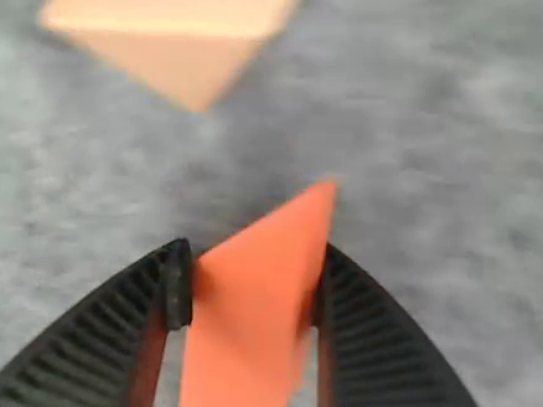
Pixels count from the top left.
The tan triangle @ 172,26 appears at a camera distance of 8 centimeters.
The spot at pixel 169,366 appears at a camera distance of 13 centimeters.
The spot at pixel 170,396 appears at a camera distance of 14 centimeters.
